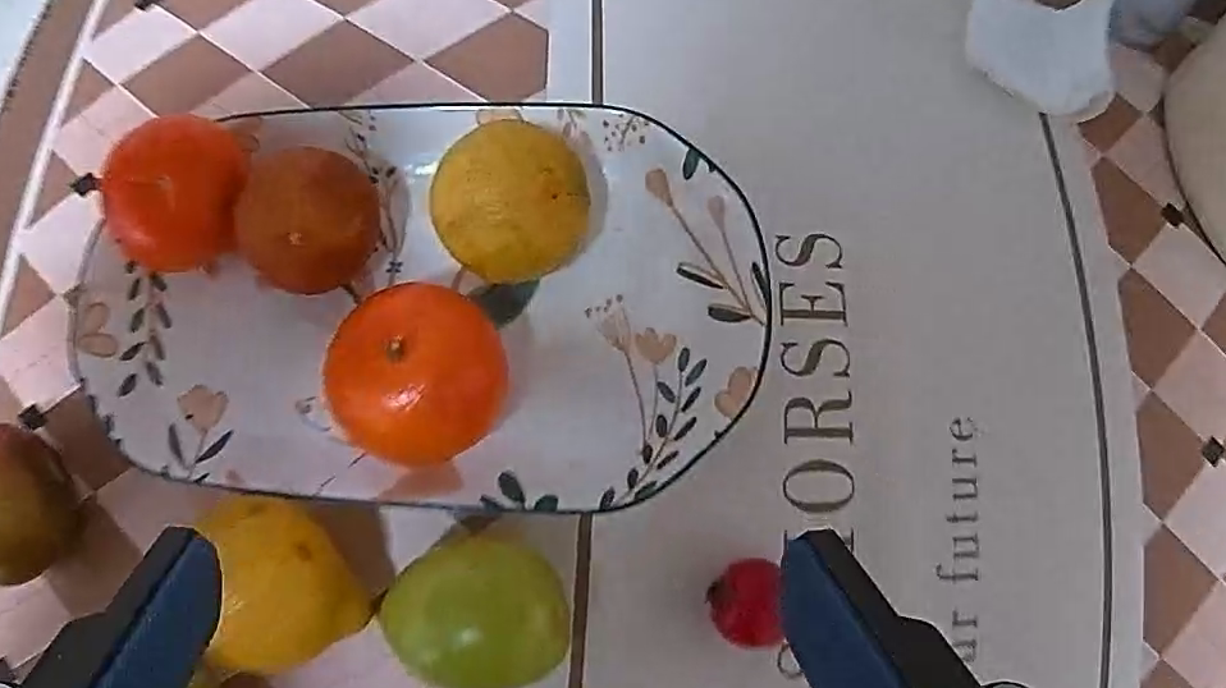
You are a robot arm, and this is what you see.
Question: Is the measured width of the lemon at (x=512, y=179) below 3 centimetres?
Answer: No.

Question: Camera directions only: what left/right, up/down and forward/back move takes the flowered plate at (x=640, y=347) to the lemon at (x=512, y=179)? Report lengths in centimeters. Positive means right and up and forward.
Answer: (-4.8, 5.7, -2.8)

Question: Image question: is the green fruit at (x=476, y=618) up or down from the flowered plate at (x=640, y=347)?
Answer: down

